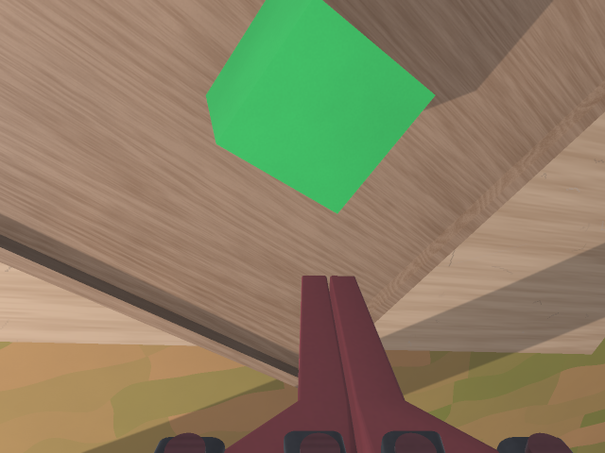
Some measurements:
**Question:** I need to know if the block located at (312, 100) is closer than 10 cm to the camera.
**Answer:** No.

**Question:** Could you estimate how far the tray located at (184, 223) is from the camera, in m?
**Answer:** 0.215 m from the camera.

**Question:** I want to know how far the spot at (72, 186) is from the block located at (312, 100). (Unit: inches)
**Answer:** Roughly 4.5 in in a straight line.

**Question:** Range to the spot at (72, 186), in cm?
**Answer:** It's 19.3 cm away.

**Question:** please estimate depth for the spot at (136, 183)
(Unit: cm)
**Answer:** Looks like 19.9 cm.

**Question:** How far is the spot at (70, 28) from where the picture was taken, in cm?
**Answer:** Its depth is about 16.3 cm.

